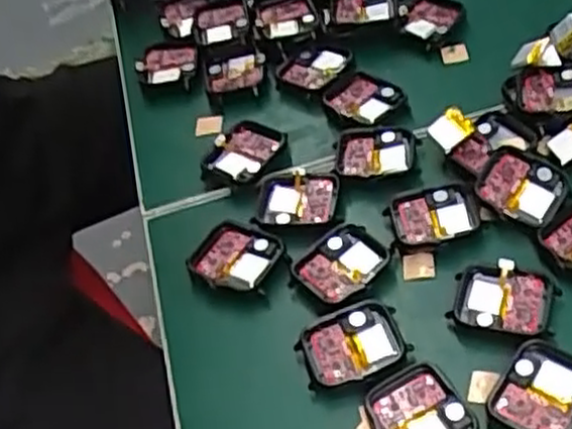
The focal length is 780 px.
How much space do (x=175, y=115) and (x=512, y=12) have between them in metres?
0.225

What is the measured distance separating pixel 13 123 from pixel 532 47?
49.2 cm

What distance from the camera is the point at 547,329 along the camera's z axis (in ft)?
1.099

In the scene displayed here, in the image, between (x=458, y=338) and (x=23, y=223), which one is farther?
(x=23, y=223)

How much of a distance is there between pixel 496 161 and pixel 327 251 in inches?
3.90

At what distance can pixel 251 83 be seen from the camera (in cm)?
49.1

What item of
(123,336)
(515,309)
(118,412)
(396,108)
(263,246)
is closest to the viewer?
(515,309)

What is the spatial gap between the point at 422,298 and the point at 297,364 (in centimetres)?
6.8

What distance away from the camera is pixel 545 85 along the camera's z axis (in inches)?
16.55

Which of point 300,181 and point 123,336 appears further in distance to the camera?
point 123,336

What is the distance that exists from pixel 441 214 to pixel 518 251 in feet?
0.155

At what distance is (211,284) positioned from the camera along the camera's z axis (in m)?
0.392

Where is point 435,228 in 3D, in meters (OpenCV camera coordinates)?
(0.075, 0.007, 0.387)

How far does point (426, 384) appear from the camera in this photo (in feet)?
1.083

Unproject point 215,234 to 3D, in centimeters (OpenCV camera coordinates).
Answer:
(-3.6, 1.1, 41.2)

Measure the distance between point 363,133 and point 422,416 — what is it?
0.574ft

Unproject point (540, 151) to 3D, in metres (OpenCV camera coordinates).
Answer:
(0.136, -0.034, 0.408)

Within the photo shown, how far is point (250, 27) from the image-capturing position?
0.504 m

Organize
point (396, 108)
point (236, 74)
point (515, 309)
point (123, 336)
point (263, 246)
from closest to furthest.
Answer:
1. point (515, 309)
2. point (263, 246)
3. point (396, 108)
4. point (236, 74)
5. point (123, 336)

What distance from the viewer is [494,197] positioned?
0.387 meters

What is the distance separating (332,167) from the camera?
0.432 m

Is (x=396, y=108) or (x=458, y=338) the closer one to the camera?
(x=458, y=338)

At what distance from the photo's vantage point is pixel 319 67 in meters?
0.484
